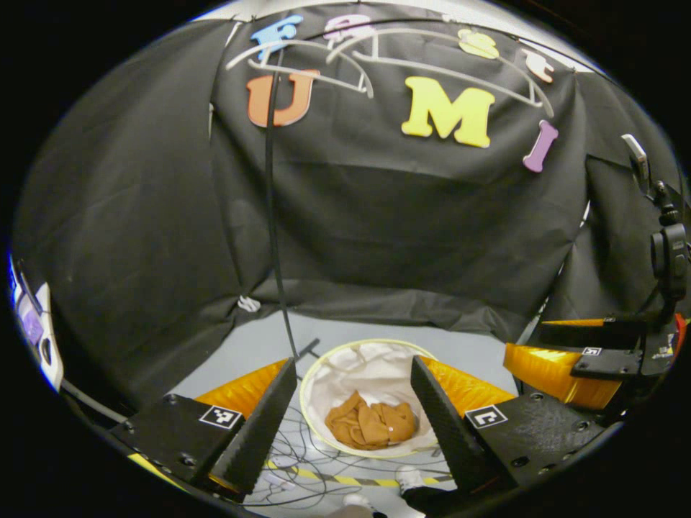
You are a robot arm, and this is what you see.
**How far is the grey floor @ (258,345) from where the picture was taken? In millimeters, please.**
Looks like 994 mm.

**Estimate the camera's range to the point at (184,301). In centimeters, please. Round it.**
It's roughly 83 cm from the lens.

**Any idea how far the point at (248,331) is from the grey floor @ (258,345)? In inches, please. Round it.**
Looks like 4 in.

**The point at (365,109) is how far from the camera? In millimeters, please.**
Looks like 608 mm.

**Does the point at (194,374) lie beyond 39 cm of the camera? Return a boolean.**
True

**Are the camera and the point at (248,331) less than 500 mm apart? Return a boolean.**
False

